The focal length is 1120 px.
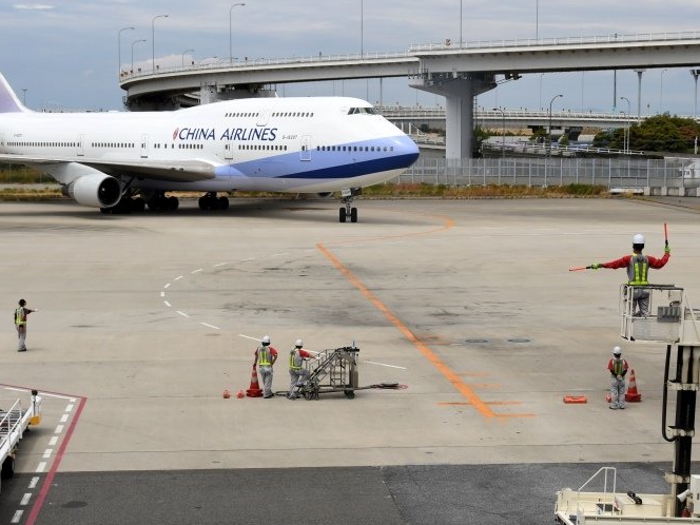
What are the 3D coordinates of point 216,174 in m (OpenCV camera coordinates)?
(-7.99, -5.27, 66.84)

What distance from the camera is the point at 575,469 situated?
65.2ft

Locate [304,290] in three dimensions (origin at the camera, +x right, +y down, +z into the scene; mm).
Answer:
(-1646, 1001, 40112)

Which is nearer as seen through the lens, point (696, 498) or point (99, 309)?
point (696, 498)

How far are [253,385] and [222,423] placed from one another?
256cm

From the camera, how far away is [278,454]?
20726 millimetres

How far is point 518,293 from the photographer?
131ft

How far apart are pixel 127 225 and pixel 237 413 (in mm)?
41042

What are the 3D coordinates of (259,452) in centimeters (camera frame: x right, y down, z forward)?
(-168, 354, 2085)

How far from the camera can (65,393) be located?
82.2 ft

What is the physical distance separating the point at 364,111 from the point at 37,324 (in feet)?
112

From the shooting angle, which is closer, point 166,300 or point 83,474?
point 83,474

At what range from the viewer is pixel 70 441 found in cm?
2144

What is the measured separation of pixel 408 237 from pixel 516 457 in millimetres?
36712

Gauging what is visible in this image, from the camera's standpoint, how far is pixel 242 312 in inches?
1397

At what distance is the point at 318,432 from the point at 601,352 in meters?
10.7

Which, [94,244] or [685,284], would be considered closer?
[685,284]

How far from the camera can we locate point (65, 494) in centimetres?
1835

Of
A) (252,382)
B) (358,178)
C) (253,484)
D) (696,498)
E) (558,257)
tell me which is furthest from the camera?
(358,178)

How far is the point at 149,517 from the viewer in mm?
17324

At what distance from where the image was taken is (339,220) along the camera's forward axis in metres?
65.0

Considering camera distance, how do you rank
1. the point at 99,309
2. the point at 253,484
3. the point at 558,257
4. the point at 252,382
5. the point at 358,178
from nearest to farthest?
the point at 253,484, the point at 252,382, the point at 99,309, the point at 558,257, the point at 358,178

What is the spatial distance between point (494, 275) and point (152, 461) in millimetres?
25793
